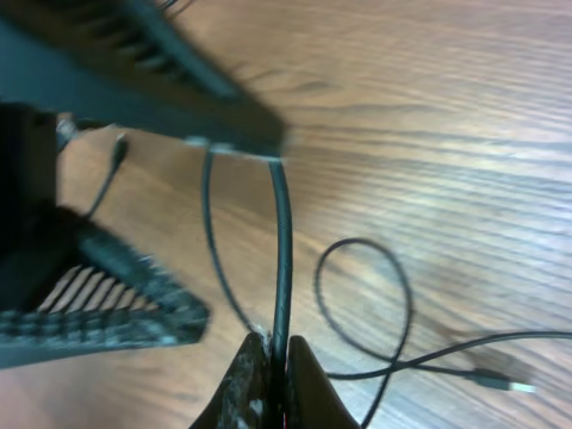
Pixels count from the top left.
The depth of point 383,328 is 0.270 meters.
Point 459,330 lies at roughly 0.250 meters from the camera.
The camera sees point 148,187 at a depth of 0.373 meters.
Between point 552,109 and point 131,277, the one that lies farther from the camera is point 552,109.
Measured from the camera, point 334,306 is 0.286 meters away.
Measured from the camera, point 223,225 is 0.333 meters away.
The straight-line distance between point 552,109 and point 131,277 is 0.258 meters.
